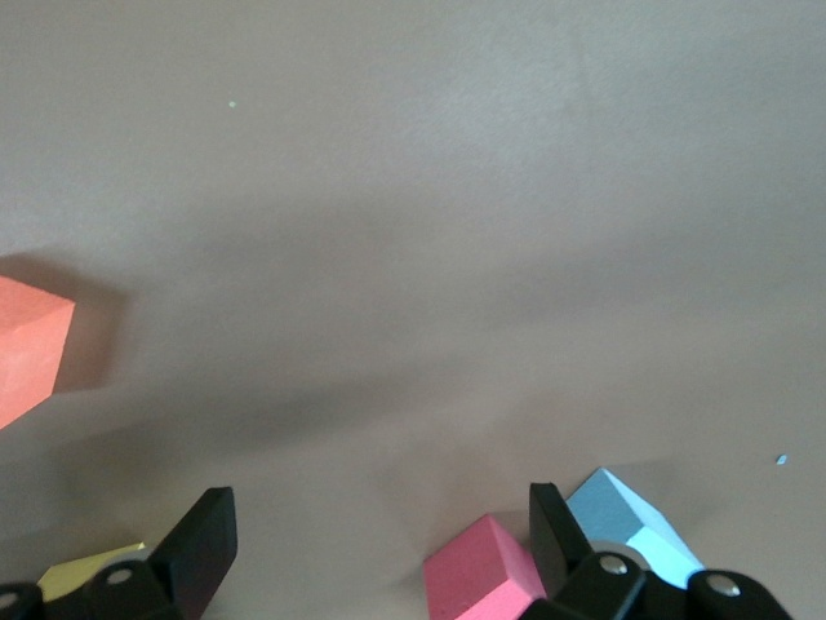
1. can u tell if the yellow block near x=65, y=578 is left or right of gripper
Left
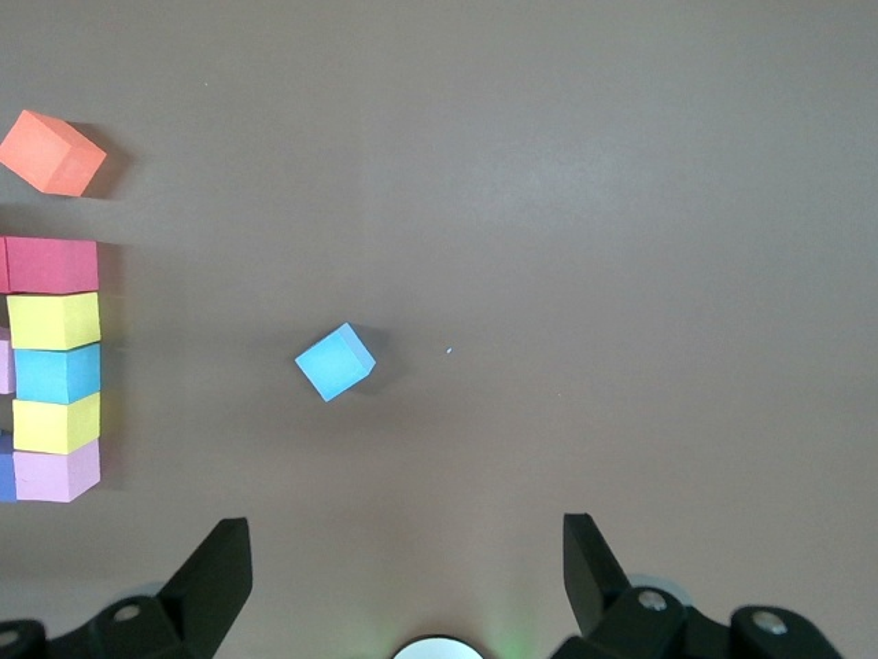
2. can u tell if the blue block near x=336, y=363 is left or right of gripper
Left
